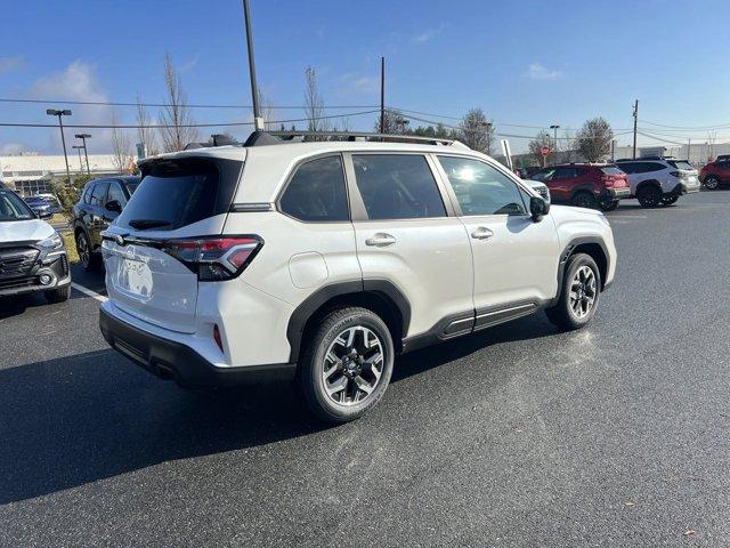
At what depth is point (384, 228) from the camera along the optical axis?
3.63 metres

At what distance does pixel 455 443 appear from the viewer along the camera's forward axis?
330cm

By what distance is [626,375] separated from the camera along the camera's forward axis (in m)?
4.23

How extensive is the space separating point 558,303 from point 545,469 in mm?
2433

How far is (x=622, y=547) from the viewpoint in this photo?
2357 millimetres

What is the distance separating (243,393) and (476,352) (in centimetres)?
208

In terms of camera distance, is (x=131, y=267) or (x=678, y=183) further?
(x=678, y=183)

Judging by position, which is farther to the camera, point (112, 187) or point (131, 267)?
point (112, 187)

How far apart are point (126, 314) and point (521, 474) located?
2.69 meters

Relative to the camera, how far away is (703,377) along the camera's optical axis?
413 centimetres

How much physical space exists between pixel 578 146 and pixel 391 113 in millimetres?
39862

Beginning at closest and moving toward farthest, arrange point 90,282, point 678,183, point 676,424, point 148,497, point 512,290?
point 148,497 < point 676,424 < point 512,290 < point 90,282 < point 678,183

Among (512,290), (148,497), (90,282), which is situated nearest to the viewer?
(148,497)

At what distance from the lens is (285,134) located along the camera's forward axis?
3779mm

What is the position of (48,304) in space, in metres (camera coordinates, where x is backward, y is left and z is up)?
(-7.39, 4.33, -0.41)

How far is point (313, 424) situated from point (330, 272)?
1.06 meters

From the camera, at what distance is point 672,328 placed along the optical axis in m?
5.36

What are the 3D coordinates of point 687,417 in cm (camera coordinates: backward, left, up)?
(-351, -209, -93)

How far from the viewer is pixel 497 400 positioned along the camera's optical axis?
3.89 metres

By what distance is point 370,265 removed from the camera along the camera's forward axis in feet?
11.4

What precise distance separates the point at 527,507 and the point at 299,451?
1346mm

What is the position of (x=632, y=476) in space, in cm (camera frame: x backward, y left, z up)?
(-288, -143, -108)

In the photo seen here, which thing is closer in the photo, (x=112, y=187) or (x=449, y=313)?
(x=449, y=313)
